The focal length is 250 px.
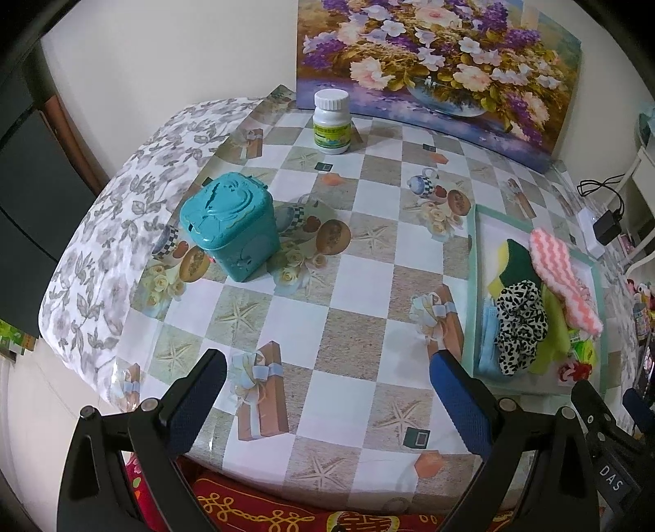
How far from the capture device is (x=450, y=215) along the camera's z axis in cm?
31.3

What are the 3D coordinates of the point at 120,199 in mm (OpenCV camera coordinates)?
(-404, -160, 351)

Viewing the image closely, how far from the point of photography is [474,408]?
0.220 ft

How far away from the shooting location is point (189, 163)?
37.9cm

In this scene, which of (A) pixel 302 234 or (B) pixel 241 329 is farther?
(A) pixel 302 234

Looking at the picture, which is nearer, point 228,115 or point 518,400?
point 518,400

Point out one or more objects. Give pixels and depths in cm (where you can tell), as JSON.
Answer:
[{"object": "white pill bottle", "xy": [332, 123], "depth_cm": 31.2}, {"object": "teal lidded box", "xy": [229, 229], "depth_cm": 19.9}, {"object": "flower painting", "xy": [438, 61]}]

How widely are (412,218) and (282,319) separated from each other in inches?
8.15

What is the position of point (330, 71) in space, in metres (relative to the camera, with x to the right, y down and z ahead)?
(0.008, -0.417, 0.369)

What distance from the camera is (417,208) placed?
1.042ft

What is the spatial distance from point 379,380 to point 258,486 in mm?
159

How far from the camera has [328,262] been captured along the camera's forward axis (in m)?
0.282

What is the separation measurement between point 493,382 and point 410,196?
0.867 ft

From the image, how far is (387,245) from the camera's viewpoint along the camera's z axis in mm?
291

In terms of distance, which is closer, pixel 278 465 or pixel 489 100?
pixel 278 465

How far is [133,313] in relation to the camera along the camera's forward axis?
245 millimetres

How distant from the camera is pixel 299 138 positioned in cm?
39.3

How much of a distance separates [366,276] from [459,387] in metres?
0.199
